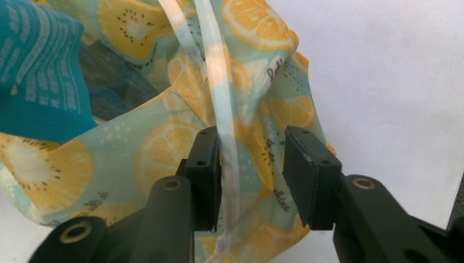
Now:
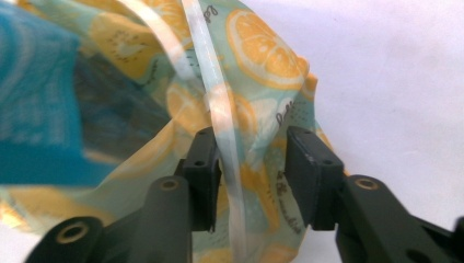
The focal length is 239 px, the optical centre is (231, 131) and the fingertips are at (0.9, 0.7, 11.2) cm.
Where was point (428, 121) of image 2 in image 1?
[402, 97]
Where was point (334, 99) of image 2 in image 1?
[318, 81]
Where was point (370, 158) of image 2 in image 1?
[351, 132]
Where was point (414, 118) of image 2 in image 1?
[390, 95]
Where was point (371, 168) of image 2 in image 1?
[352, 141]
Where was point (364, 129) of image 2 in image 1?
[346, 107]
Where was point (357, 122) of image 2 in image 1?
[339, 100]
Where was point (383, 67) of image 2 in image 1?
[361, 50]
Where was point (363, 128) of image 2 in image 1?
[345, 106]
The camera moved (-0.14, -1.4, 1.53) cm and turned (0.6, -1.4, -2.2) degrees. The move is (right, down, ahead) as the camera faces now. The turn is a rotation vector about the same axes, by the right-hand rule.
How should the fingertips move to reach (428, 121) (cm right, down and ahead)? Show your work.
In image 1: (402, 97)
Lens distortion: small
With the camera's turn undone = (402, 97) rotated by (-0.6, 1.4, 2.2) degrees = (412, 106)
Parallax in x = 412 − 428 = -16 px
Pixels from centre = 412 − 231 = 181 px
Depth = (focal length × move right − pixels from centre × move ahead) ÷ parallax = (239 × (-0.14) − 181 × 1.53) ÷ (-16) = (-33.46 − 276.93) ÷ (-16) = -310.39 ÷ (-16) = 19.4 cm
Right of the camera ≈ 16.2 cm
Down from the camera ≈ -0.8 cm
Offset = (right, down, depth) − fingertips = (16.2, -0.8, 19.4) − (0.9, 0.7, 11.2) = (15.3, -1.5, 8.2) cm
Between the fingers? no
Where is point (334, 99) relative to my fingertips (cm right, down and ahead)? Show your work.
In image 1: (318, 81)
Lens distortion: small
With the camera's turn undone = (318, 81) rotated by (-0.6, 1.4, 2.2) degrees = (326, 87)
Parallax in y = 87 − 99 = -12 px
Pixels from centre = 87 − 131 = -44 px
Depth = (focal length × move down − pixels from centre × move ahead) ÷ parallax = (239 × (-1.4) − (-44) × 1.53) ÷ (-12) = (-334.6 − (-67.32)) ÷ (-12) = -267.28 ÷ (-12) = 22.3 cm
Right of the camera = (x − centre x) × depth ÷ focal length = (334 − 231) × 22.3 ÷ 239 = 9.6 cm
Down from the camera = (y − centre y) × depth ÷ focal length = (99 − 131) × 22.3 ÷ 239 = -3.0 cm
Offset = (right, down, depth) − fingertips = (9.6, -3.0, 22.3) − (0.9, 0.7, 11.2) = (8.7, -3.7, 11.1) cm
Between the fingers? no
